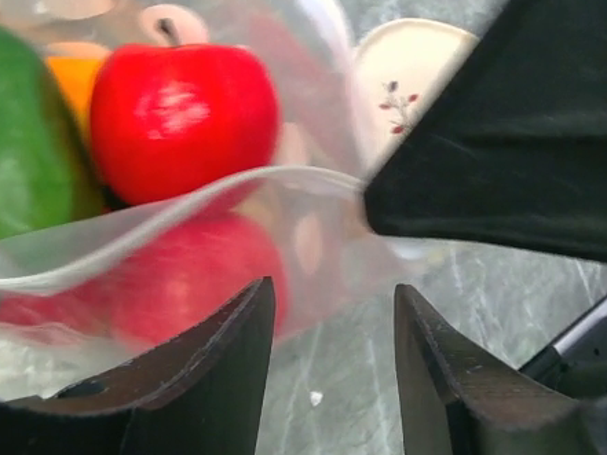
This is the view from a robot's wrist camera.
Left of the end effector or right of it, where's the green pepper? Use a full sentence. The side of the gripper that the green pepper is on is the left.
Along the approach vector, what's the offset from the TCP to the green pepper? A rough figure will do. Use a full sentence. Only counting the approach direction, the green pepper is forward of the fingertip plane by 4 centimetres.
